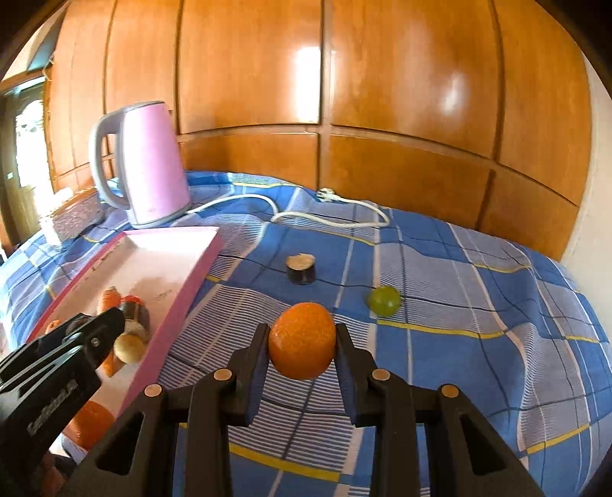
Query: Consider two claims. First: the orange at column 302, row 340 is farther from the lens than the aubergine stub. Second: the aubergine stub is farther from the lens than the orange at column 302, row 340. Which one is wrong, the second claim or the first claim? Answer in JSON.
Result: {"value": "the first claim"}
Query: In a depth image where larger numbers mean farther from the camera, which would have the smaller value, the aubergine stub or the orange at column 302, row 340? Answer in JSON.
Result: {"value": "the orange"}
